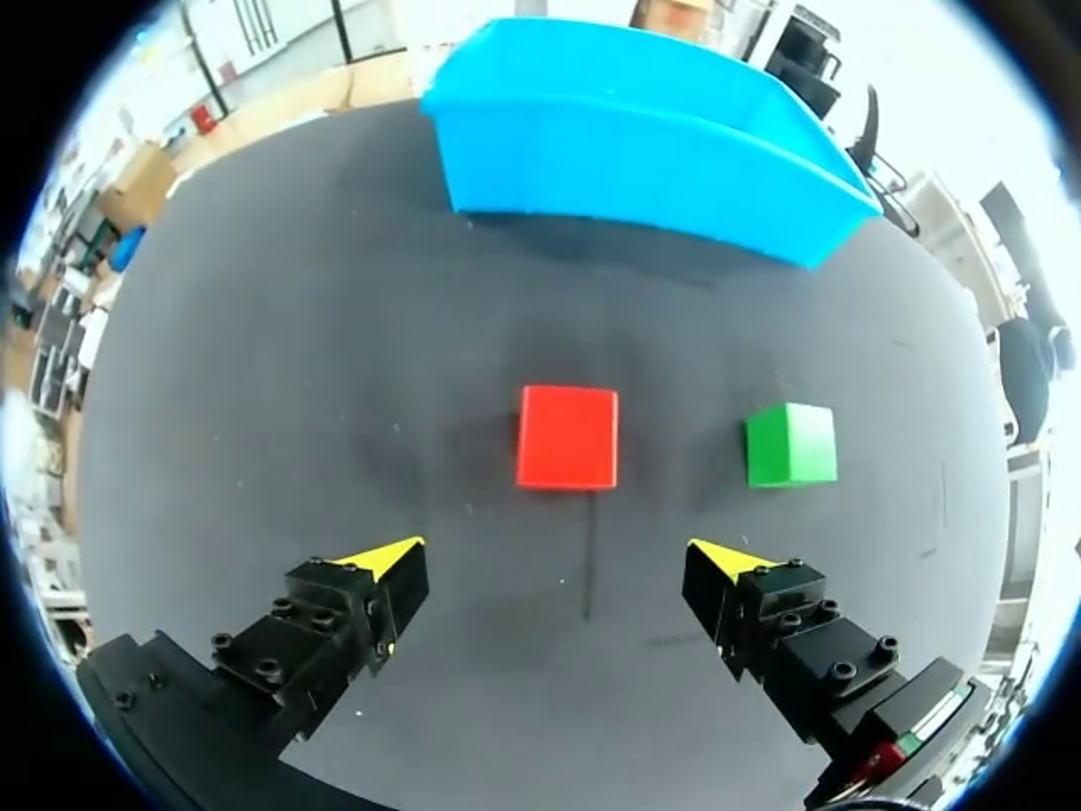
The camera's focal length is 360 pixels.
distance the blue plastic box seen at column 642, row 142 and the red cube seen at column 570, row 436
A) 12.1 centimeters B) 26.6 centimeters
A

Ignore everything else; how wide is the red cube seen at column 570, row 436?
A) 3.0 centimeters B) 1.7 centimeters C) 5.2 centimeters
A

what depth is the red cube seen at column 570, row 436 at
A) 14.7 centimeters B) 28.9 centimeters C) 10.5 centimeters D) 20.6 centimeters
C

